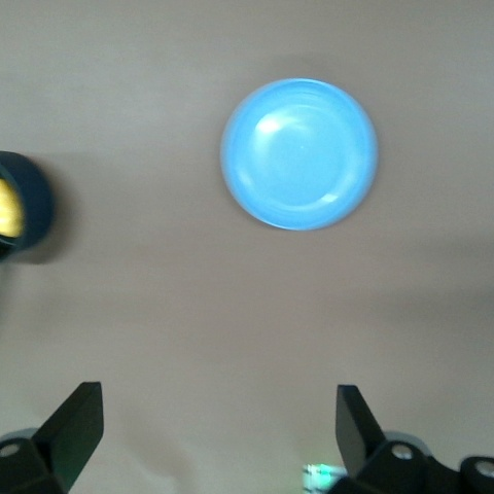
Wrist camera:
how far should the hand go to the side and up or down to be in front of the plate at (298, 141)
[cm] Round it. Reply in plain English.
=> I'd say 8 cm to the right and 16 cm up.
Forward gap along the tool axis between gripper tips and the plate? [cm] Round it. Reply in plain English.
=> Something like 40 cm.
